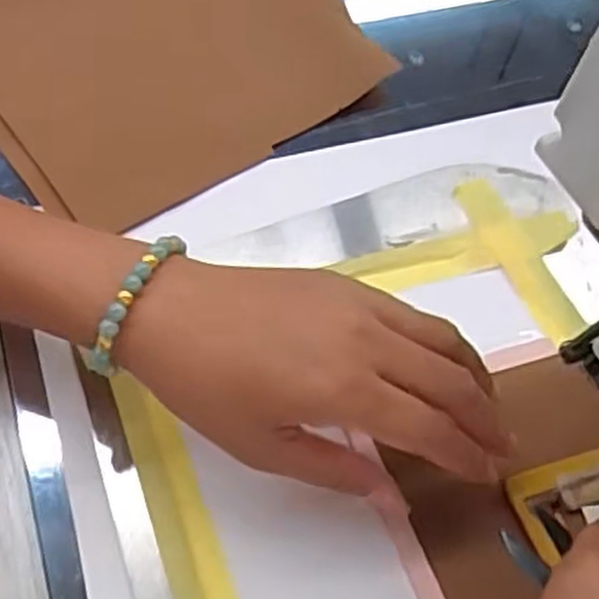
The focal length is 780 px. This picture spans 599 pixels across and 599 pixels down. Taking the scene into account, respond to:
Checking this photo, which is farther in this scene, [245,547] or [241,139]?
[241,139]

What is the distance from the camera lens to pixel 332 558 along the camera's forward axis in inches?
13.44

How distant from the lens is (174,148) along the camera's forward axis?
44.1 centimetres

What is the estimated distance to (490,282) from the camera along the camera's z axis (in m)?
0.430

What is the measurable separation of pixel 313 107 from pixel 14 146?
179 millimetres

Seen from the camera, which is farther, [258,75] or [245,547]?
[258,75]

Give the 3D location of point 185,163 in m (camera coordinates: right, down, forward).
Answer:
(-0.067, -0.079, 0.439)

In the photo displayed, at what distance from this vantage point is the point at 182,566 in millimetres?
334

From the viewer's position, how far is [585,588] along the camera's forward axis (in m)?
0.281

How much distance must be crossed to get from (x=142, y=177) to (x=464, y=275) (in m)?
0.183

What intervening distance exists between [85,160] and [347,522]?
0.236 m

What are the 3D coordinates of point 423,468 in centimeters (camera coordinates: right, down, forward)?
(5.1, 7.2, 36.1)

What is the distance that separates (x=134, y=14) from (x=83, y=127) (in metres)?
0.097

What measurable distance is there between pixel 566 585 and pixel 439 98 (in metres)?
0.298

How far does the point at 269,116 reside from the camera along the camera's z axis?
0.460m

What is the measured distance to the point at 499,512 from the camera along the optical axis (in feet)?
1.186

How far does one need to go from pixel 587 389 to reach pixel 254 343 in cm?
19.0

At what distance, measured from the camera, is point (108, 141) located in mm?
434

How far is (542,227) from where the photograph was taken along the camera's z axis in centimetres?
44.8

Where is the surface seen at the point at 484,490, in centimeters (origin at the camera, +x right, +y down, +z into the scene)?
(7.6, 8.0, 36.4)
